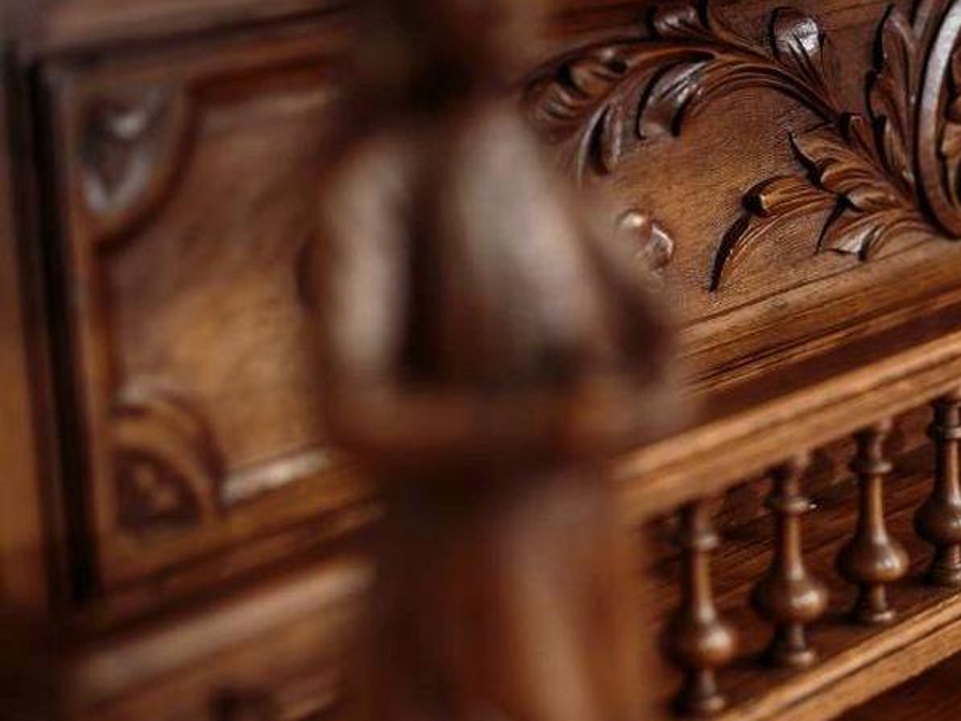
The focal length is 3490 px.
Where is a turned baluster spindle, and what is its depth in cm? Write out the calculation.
Location: (789, 575)
Edge pixels: (787, 461), (791, 667)
Span in pixels = √((791 - 787)² + (667 - 461)²) = 206 px
Actual span ≈ 6.8 cm
Depth = focal length × actual span / span in pixels = 3490 × 6.8 / 206 = 115.2 cm
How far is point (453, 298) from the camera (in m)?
0.88
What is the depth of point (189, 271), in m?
1.12
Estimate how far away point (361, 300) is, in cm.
88.1
